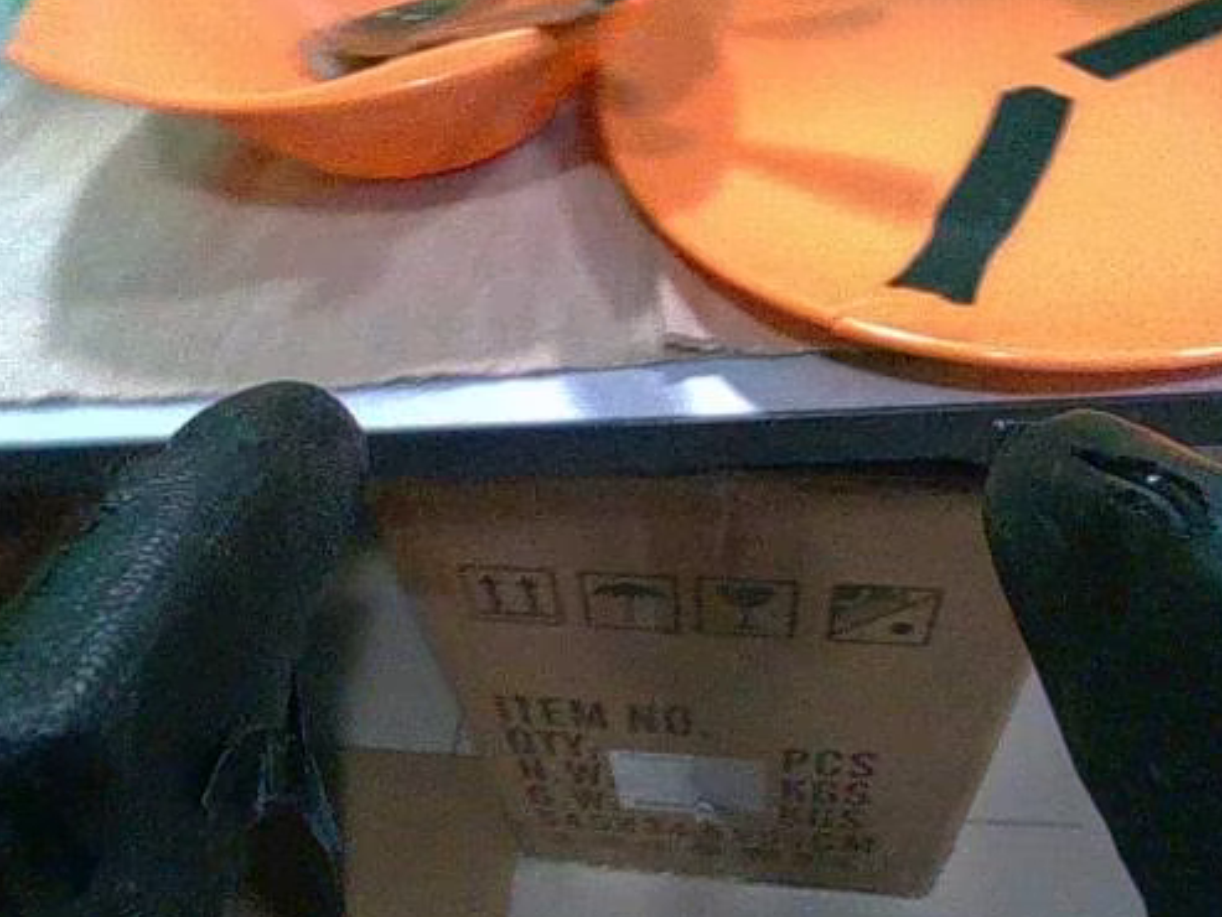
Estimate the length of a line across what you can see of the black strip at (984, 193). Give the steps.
True size ≈ 1.7 cm
Edge pixels: (960, 179), (1020, 215)
Size in the image = √((1020 - 960)² + (215 - 179)²) = 70 px
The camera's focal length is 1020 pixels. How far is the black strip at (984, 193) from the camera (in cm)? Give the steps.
Depth = focal length · true size / size in the image = 1020 · 1.7 / 70 = 24.8 cm
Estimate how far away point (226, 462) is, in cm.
7.6
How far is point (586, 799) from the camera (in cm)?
70.2
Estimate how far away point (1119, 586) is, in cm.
7.6
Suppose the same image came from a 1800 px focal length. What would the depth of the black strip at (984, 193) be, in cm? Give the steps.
Depth = focal length · true size / size in the image = 1800 · 1.7 / 70 = 43.7 cm
